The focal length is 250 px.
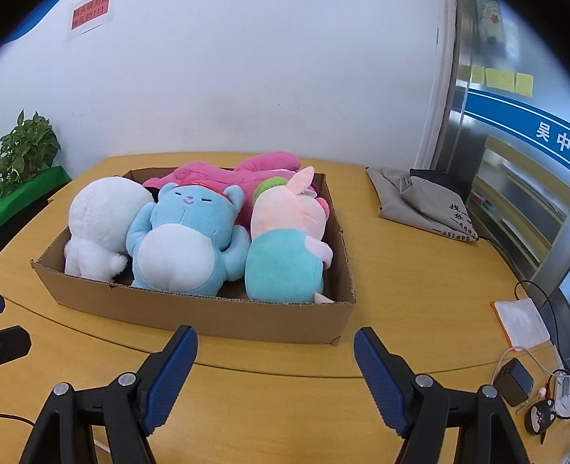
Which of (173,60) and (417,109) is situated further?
(417,109)

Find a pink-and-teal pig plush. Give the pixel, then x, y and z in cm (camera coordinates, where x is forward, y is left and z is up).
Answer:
(285, 246), at (27.4, 0.0, -1.6)

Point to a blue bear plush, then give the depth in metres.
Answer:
(188, 243), 0.277 metres

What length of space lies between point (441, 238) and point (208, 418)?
2.001 ft

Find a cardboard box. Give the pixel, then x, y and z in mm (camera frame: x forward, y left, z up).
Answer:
(208, 316), at (252, 83, -90)

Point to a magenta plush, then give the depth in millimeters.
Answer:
[233,179], 421 millimeters

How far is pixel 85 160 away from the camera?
0.889m

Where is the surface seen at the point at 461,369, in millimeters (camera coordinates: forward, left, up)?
(254, -260, -187)

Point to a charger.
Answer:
(518, 381)

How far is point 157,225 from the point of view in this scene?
289mm

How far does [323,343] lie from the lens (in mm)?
286

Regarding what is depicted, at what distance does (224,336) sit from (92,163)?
3.735 feet

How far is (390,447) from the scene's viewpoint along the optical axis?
0.175 meters

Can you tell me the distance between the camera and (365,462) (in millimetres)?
163

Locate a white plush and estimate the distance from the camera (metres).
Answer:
[102, 222], 0.282 metres

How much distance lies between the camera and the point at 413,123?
0.803m

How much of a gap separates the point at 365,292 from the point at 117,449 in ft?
1.237

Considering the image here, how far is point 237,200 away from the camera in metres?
0.361

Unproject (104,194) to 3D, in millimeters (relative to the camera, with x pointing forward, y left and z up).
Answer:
(294, 258, 63)

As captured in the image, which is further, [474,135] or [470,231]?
[474,135]

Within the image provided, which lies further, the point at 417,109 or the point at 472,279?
the point at 417,109

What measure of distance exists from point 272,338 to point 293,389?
0.217ft

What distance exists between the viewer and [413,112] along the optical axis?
777 mm
